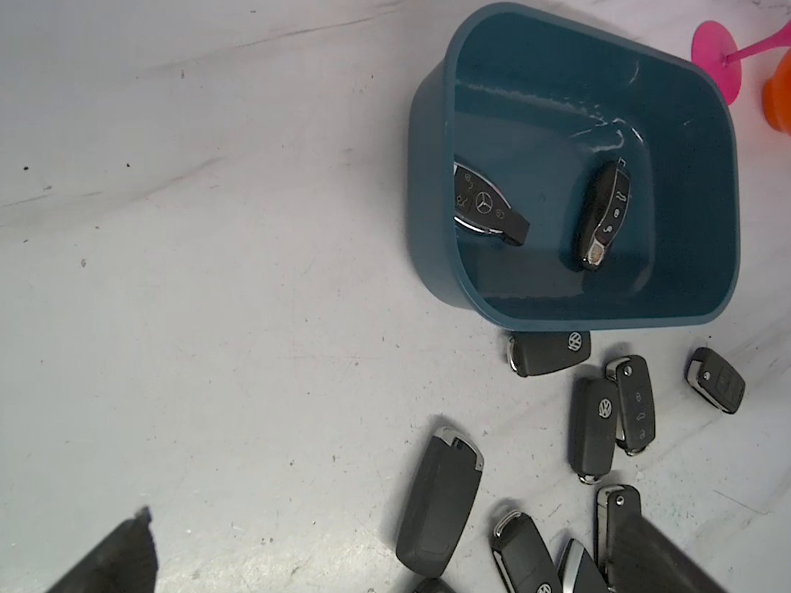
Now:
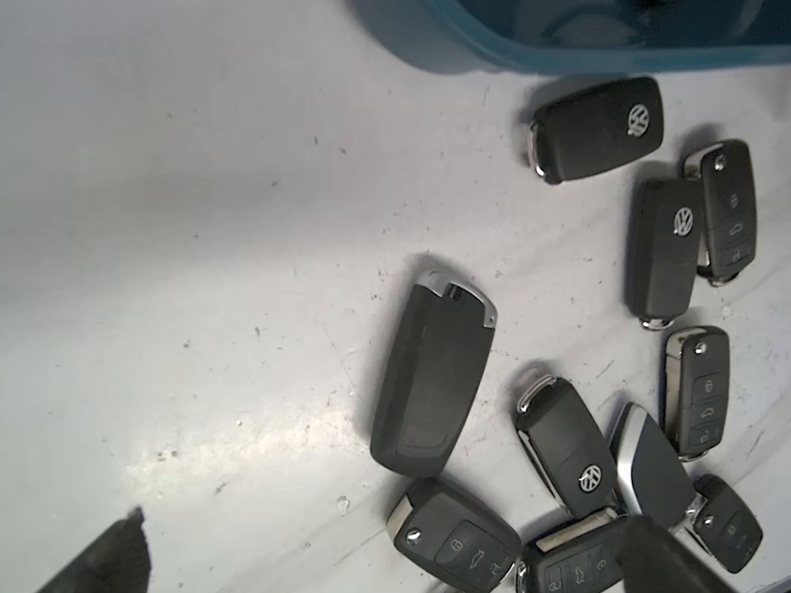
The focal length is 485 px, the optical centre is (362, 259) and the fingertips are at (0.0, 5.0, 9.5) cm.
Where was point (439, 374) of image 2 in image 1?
[446, 499]
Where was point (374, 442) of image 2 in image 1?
[398, 547]
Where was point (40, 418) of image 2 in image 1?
[199, 503]
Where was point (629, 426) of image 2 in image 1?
[571, 557]
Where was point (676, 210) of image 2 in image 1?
[600, 400]
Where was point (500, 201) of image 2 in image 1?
[488, 384]
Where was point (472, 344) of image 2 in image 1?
[468, 480]
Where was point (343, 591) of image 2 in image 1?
out of view
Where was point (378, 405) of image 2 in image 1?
[403, 519]
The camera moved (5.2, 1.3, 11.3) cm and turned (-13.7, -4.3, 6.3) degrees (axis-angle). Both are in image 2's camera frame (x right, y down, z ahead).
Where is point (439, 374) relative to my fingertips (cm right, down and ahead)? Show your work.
In image 1: (446, 499)
Lens distortion: small
Corrected for the turn = (446, 499) rotated by (13.7, 4.3, -6.3) degrees = (494, 359)
Parallax in x = 494 - 439 = 55 px
Pixels from centre = 494 - 362 = 132 px
Depth = (focal length * move right - pixels from centre * move ahead) / parallax = (485 * 5.2 - 132 * 11.3) / 55 = (2522 - 1491.6) / 55 = 1030.4 / 55 = 18.7 cm
Right of the camera ≈ 3.0 cm
Down from the camera ≈ 4.1 cm
Offset = (right, down, depth) - fingertips = (3.0, 4.1, 18.7) - (0.0, 5.0, 9.5) = (3.0, -0.9, 9.2) cm
Would the fingertips close on that exact spot? no
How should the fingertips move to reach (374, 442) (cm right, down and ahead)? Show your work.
In image 1: (398, 547)
Lens distortion: small
Corrected for the turn = (398, 547) rotated by (13.7, 4.3, -6.3) degrees = (452, 403)
Parallax in x = 452 - 374 = 78 px
Pixels from centre = 452 - 362 = 90 px
Depth = (focal length * move right - pixels from centre * move ahead) / parallax = (485 * 5.2 - 90 * 11.3) / 78 = (2522 - 1017) / 78 = 1505 / 78 = 19.3 cm
Right of the camera ≈ 0.5 cm
Down from the camera ≈ 6.8 cm
Offset = (right, down, depth) - fingertips = (0.5, 6.8, 19.3) - (0.0, 5.0, 9.5) = (0.5, 1.8, 9.8) cm
Would the fingertips close on that exact spot? no
